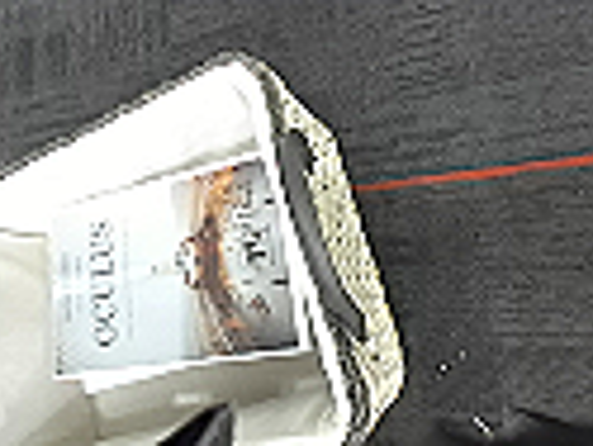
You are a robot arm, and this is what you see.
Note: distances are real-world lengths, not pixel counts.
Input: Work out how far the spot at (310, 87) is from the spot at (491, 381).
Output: 35.1 cm
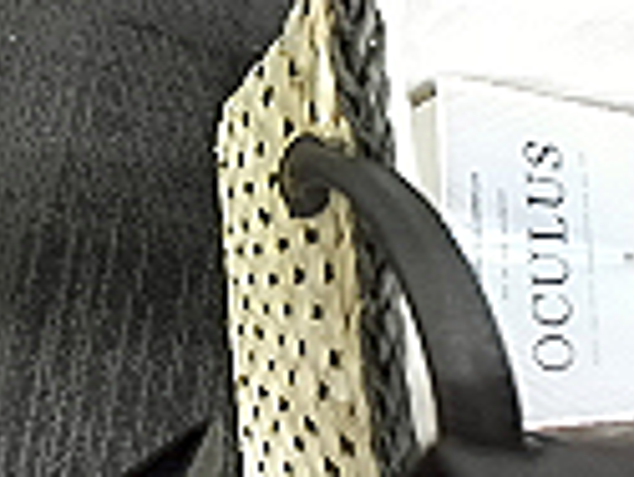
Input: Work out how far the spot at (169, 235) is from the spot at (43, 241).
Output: 6.9 cm
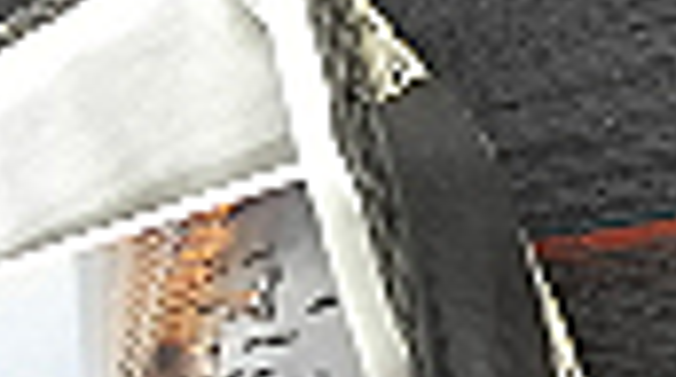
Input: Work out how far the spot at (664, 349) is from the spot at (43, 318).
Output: 23.4 cm
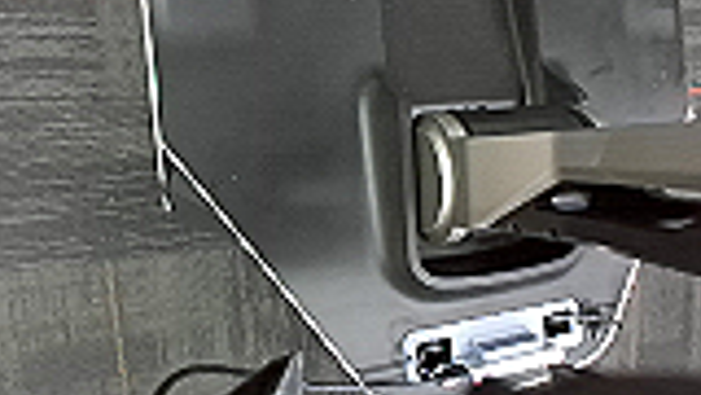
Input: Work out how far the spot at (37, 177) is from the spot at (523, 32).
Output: 70.7 cm
